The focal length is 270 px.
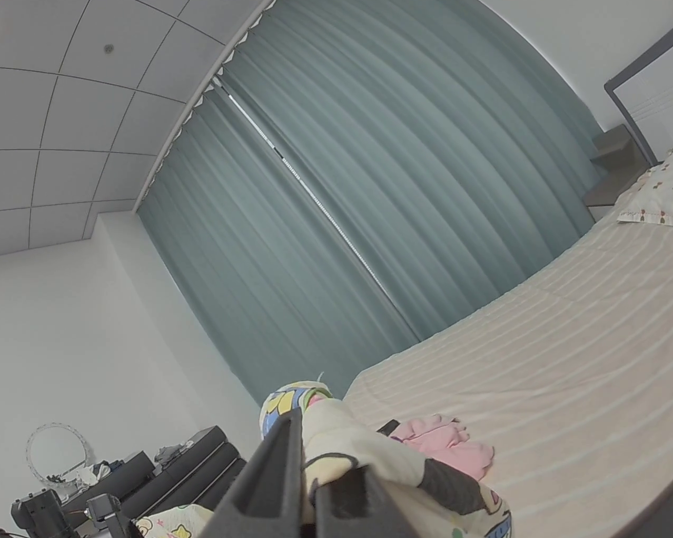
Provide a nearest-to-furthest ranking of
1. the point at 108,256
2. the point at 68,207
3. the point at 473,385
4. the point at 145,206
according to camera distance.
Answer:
the point at 473,385 → the point at 68,207 → the point at 108,256 → the point at 145,206

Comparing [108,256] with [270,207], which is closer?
[270,207]

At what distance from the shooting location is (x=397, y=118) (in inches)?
58.54

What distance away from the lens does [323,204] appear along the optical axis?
176.3 centimetres

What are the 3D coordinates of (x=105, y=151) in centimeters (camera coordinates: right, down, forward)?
(-190.1, -100.5, 167.1)

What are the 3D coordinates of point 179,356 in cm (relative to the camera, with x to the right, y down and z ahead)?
(-137.7, 78.6, 209.4)

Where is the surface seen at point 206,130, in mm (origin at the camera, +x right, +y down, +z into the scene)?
(-1079, -1188, 1992)

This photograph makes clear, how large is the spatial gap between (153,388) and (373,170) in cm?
258.5

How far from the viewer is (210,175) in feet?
6.763

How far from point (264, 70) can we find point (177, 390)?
2.811 metres

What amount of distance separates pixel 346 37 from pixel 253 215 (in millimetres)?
1419

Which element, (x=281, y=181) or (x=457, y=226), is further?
(x=281, y=181)

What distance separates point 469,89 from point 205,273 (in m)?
2.448

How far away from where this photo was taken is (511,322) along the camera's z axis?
0.951 meters

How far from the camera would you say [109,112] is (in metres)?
1.424

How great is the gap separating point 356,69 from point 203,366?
2.654 meters

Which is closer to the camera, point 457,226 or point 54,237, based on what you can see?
point 457,226

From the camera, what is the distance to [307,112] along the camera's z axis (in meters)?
1.658

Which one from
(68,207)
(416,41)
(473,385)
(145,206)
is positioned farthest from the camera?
(145,206)

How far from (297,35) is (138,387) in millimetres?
3154

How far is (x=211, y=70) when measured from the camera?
1.788 metres

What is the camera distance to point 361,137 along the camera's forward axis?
1.585 metres

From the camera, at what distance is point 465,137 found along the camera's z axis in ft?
4.556
